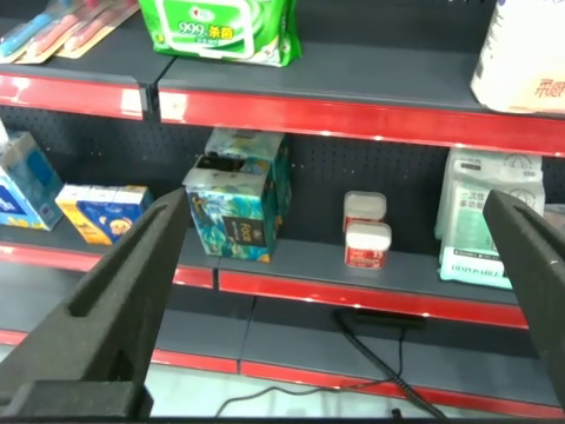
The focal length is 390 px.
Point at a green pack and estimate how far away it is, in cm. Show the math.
Position in the image: (231, 30)
Edge pixels: (150, 33), (296, 33)
Size in the image = 296 - 150 = 146 px
Real size ≈ 17.9 cm
Distance = focal length × real size / size in the image = 390 × 17.9 / 146 = 47.8 cm
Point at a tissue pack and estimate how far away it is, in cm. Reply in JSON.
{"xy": [102, 210], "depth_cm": 67.6}
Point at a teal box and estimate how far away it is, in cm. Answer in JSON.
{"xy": [228, 184], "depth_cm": 62.2}
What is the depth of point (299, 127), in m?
0.448
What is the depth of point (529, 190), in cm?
72.6
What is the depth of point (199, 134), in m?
0.855
